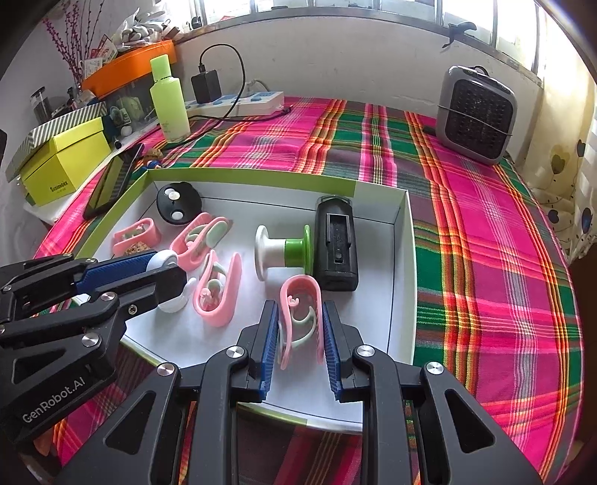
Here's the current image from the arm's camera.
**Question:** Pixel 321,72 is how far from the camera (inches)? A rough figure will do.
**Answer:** 16 in

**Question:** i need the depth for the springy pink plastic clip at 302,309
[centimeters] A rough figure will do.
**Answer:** 12 cm

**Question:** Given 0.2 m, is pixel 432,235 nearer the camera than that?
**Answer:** yes

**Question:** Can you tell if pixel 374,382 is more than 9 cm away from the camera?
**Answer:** no

